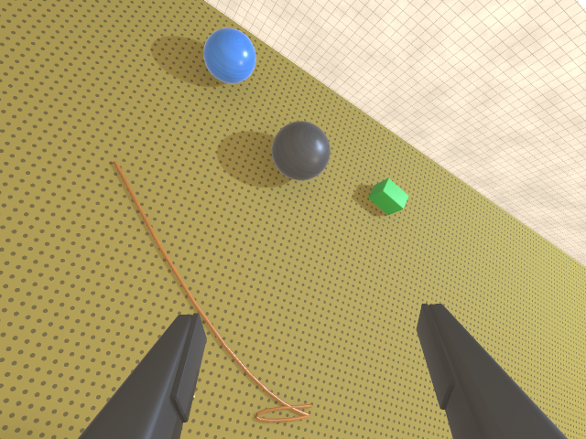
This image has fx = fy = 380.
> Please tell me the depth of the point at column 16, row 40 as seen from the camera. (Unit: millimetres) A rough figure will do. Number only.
357
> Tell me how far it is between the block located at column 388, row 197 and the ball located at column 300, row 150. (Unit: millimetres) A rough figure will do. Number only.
148
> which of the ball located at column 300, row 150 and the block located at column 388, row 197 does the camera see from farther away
block
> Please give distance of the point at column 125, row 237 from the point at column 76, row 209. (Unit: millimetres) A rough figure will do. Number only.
46
